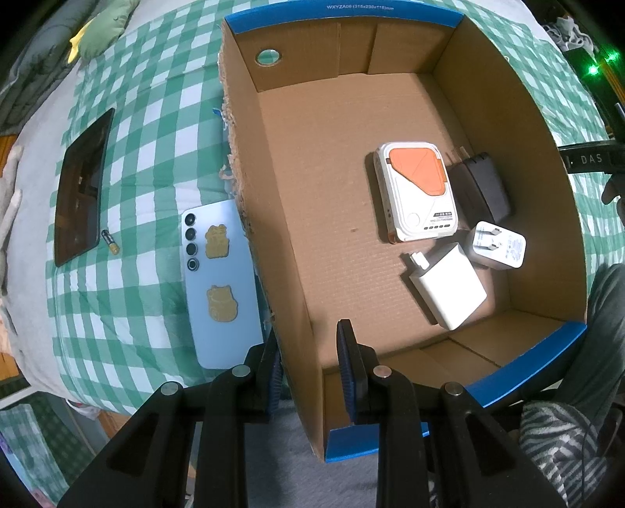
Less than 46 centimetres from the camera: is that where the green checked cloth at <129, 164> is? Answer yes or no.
yes

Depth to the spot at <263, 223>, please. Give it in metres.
approximately 0.117 metres

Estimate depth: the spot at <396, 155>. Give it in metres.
approximately 0.177 metres

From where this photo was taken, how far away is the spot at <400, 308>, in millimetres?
approximately 202 millimetres

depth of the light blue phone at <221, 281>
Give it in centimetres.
approximately 21.0 centimetres

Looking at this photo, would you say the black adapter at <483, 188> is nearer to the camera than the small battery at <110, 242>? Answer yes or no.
yes

